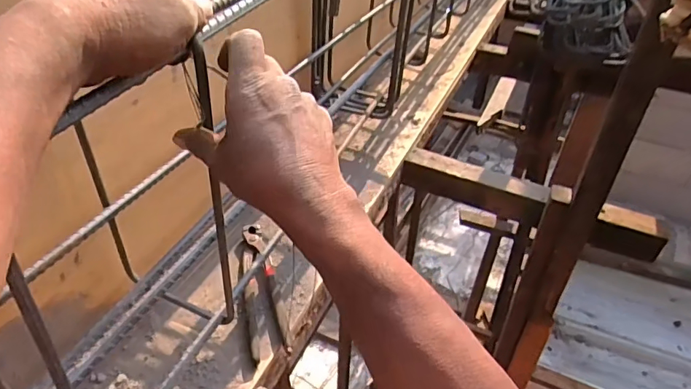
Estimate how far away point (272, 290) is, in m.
0.645
